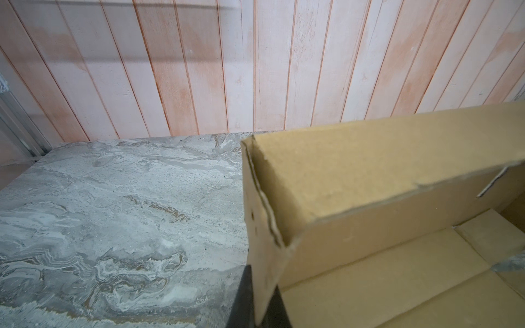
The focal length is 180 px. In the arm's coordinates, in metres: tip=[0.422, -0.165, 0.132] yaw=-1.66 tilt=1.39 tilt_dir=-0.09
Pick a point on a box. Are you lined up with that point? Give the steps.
Box: at (359, 194)
Where the gripper would land, going straight down: below the image
Gap right in the image ~ 0.035 m
Gap up in the image ~ -0.001 m
Image right, in the arm's axes = (cos(yaw), sin(yaw)) = (cos(-1.66), sin(-1.66)) = (-0.089, -0.996)
Image up, in the arm's axes = (-sin(yaw), cos(yaw)) = (0.996, -0.089)
Move = gap right * image right + gap up * image up = 0.035 * (-0.089, -0.996) + (-0.001) * (0.996, -0.089) = (-0.004, -0.035) m
Target = tip + move = (0.422, -0.165) + (-0.004, -0.035) = (0.418, -0.200) m
Length of the move = sqrt((-0.004)**2 + (-0.035)**2) = 0.035 m
Lined up (within 0.02 m)? 0.035 >= 0.02, so no
